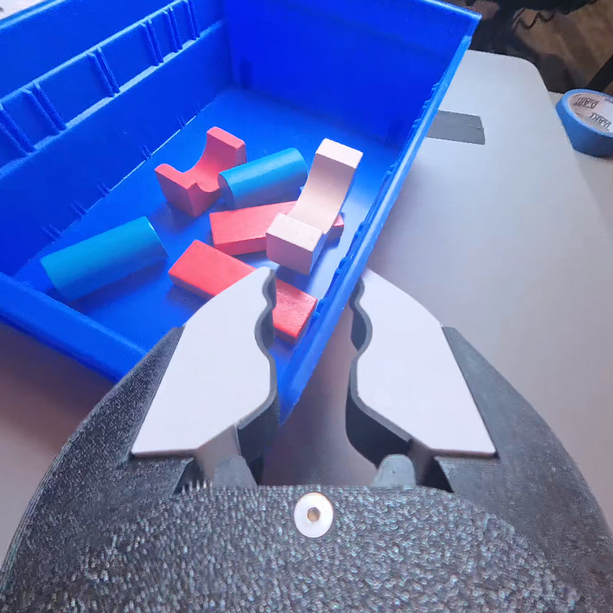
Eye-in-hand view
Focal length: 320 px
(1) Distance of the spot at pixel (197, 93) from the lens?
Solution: 275 millimetres
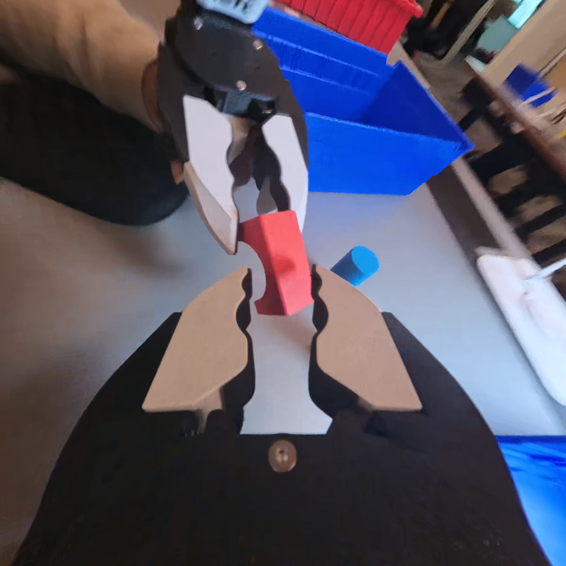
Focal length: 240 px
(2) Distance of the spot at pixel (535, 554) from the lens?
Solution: 40 millimetres
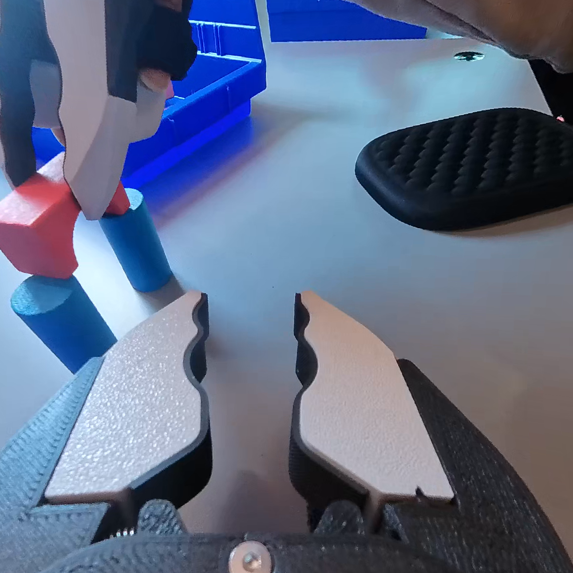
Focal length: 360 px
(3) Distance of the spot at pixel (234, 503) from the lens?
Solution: 146 millimetres
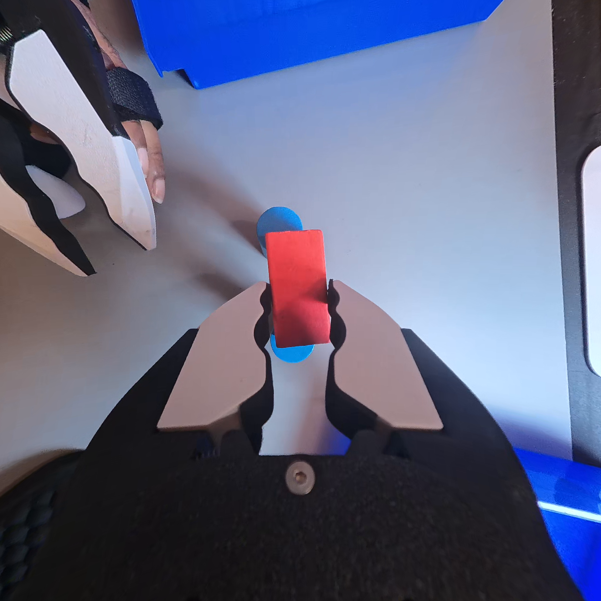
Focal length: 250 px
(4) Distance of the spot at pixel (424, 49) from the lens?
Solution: 223 millimetres
